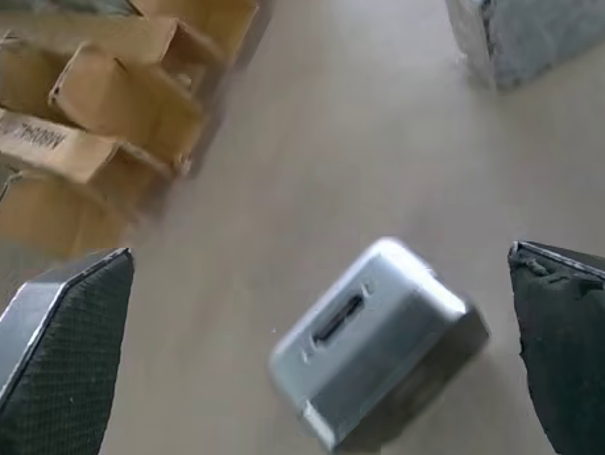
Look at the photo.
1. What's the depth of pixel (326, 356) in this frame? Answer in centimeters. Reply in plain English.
From the lens, pixel (326, 356) is about 10.7 cm away.
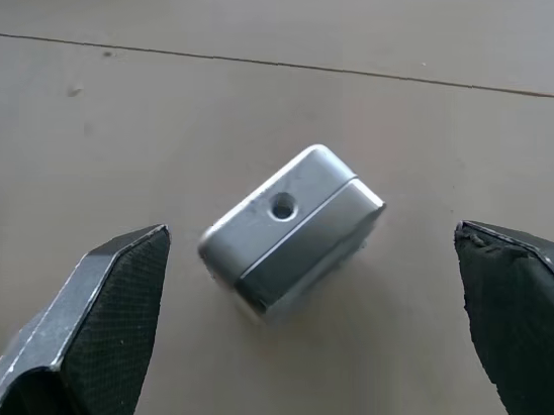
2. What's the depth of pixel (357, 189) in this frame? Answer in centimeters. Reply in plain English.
From the lens, pixel (357, 189) is about 9.6 cm away.
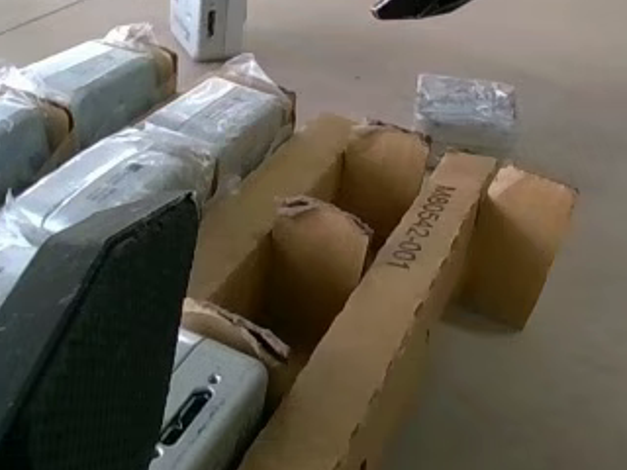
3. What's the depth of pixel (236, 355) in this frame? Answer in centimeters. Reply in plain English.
From the lens, pixel (236, 355) is about 14.5 cm away.
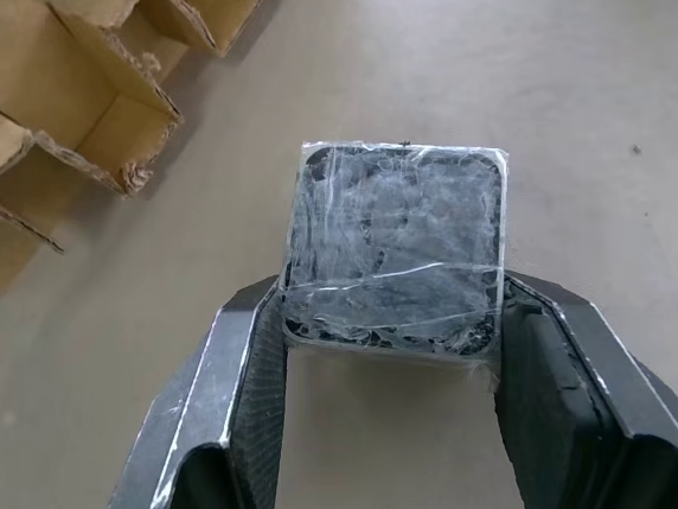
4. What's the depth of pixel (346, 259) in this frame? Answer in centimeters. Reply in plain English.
From the lens, pixel (346, 259) is about 9.2 cm away.
